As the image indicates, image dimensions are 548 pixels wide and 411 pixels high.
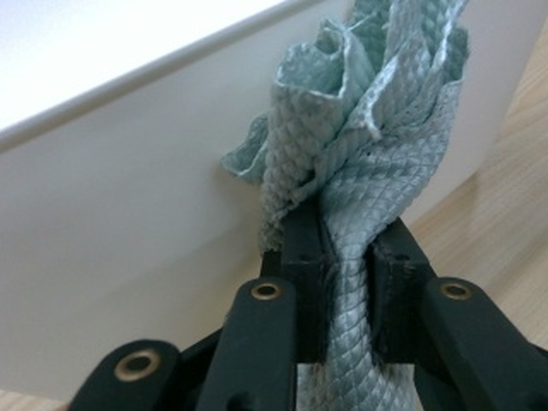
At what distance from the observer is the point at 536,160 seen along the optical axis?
21.1 centimetres

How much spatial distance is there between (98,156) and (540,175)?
0.23 metres

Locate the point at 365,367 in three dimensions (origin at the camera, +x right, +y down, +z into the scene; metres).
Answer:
(0.019, 0.034, 0.076)

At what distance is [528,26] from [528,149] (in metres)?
0.09

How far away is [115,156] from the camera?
7.8cm

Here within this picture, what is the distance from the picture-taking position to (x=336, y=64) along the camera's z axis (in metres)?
0.09

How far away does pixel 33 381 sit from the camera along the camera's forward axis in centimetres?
10.8

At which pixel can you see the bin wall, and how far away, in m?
[117,213], 0.087 m

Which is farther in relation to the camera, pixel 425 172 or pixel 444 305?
pixel 425 172

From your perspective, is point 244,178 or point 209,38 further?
point 244,178

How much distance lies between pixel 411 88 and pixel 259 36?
35 mm

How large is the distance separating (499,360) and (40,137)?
0.08 metres

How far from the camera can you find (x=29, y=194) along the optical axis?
0.07 meters

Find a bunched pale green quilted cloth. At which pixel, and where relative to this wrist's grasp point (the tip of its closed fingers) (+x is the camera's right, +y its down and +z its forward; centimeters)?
(374,129), offset (0.2, -2.4, -3.2)

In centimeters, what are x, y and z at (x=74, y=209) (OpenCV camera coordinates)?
(-4.1, 0.1, 8.1)

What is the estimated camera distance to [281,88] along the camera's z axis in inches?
3.19

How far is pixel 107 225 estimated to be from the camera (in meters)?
0.09

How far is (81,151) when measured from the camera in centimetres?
7.4

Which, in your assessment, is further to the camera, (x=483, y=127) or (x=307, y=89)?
(x=483, y=127)
